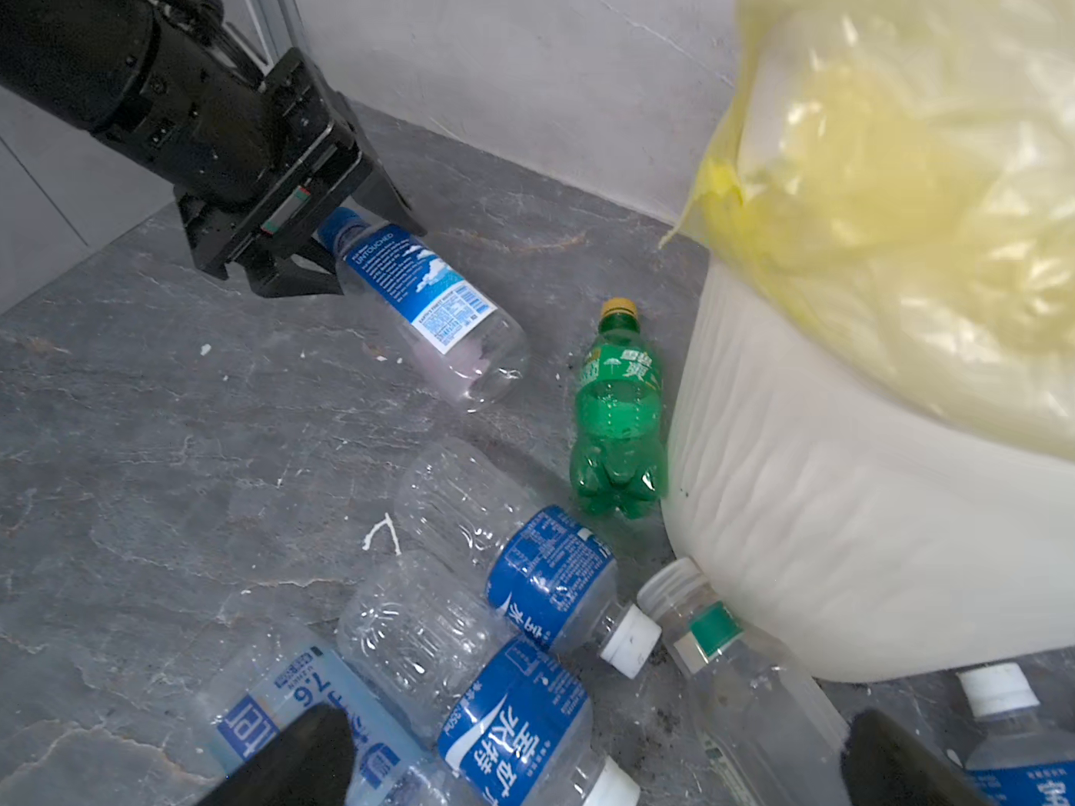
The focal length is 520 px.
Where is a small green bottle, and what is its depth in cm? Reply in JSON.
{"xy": [617, 461], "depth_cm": 31.1}
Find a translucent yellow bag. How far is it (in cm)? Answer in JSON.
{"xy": [1033, 179], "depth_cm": 7.3}
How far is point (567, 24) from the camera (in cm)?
46.1
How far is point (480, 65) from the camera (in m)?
0.52
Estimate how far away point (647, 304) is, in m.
0.46
